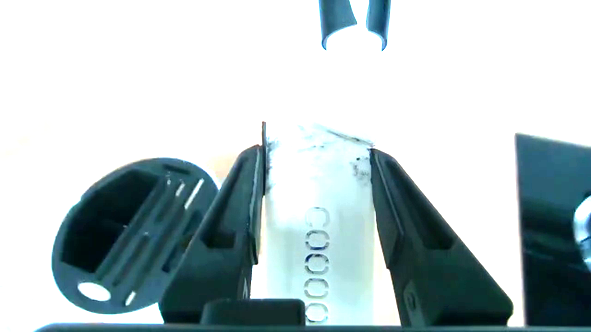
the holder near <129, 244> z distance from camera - 10.3 inches
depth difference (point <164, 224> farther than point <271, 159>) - 5.5 inches
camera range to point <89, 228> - 10.6 inches
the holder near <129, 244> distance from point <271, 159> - 8.0 inches
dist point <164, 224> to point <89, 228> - 2.7 inches
